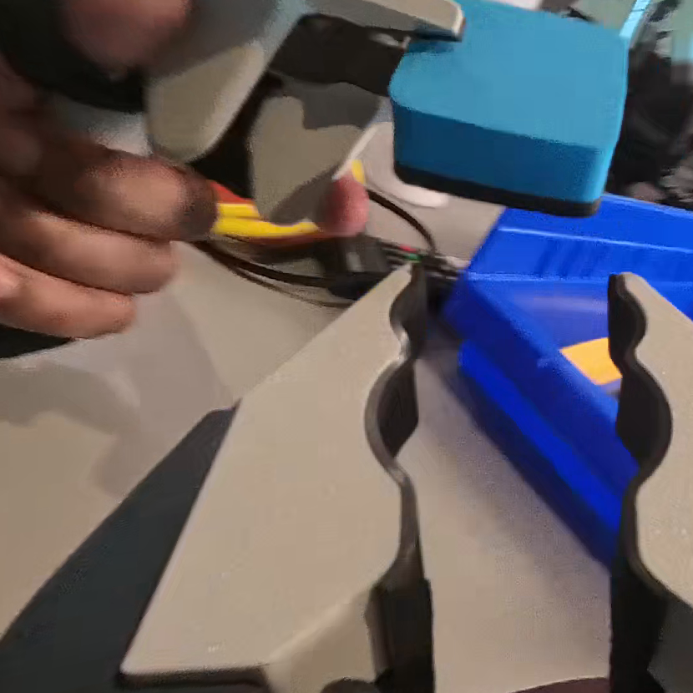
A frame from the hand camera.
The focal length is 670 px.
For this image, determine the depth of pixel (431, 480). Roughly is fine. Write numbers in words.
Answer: twenty-seven centimetres
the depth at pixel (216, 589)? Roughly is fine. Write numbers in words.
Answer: eight centimetres
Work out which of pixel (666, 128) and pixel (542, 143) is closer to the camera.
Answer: pixel (542, 143)
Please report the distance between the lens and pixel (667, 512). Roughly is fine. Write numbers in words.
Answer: seven centimetres
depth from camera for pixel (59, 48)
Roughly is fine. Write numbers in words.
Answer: eighteen centimetres
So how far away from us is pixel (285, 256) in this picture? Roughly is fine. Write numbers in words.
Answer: thirty-eight centimetres
